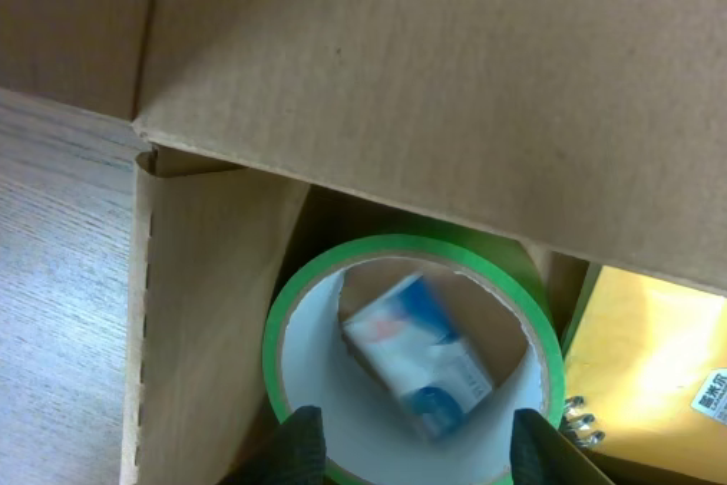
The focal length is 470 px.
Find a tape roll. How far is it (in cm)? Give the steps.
Position in the image: (412, 474)
Edges: (270, 396), (559, 346)
Size in pixels = √((559 - 270)² + (396 - 346)²) = 293 px
Actual size ≈ 8.9 cm
Distance from the camera = focal length · actual size / size in pixels = 470 · 8.9 / 293 = 14.3 cm
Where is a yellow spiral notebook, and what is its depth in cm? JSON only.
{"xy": [699, 368], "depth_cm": 14.7}
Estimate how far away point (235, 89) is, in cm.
7.3
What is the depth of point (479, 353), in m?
0.178
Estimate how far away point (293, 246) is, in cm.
14.3
